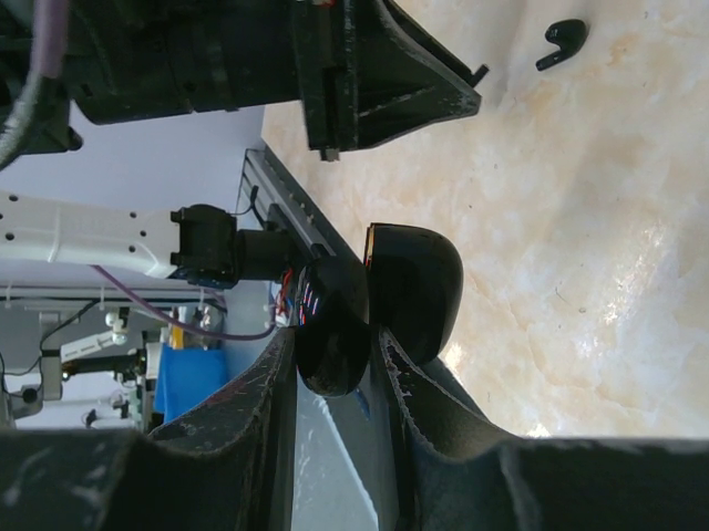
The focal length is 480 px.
Input: Which of these is closer to the viewer: point (85, 366) or the charging case at (418, 288)?
Output: The charging case at (418, 288).
Input: whether point (399, 413) is farther from the viewer than point (564, 114)
Output: No.
Input: Distance of point (603, 201) from the lens?
Output: 8.9 inches.
Input: What distance is point (12, 248) from the camera at?
Output: 16.4 inches.
Input: what depth is point (347, 85) at
Output: 8.9 inches.
